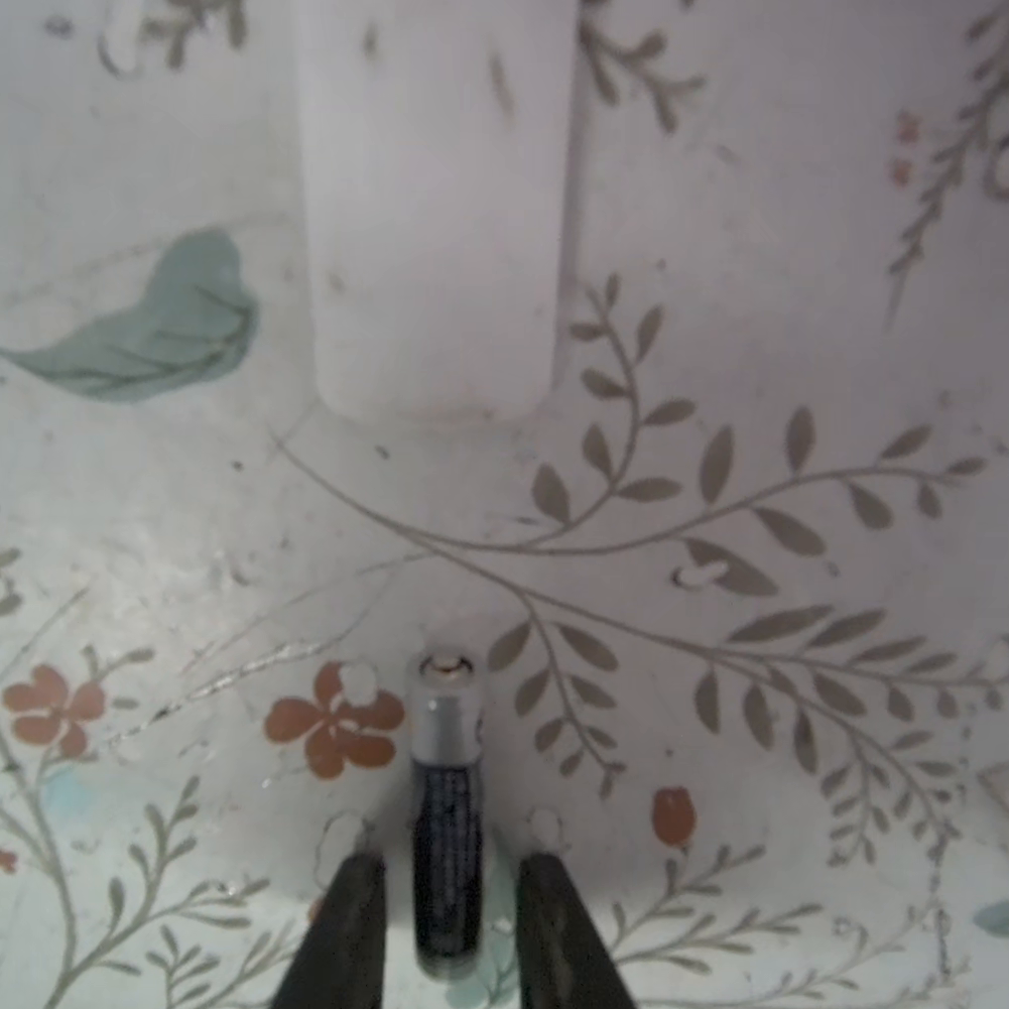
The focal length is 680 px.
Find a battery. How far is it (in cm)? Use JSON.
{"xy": [443, 677], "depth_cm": 8.5}
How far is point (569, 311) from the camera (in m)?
0.074
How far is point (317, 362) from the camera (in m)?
0.072
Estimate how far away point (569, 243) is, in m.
0.072
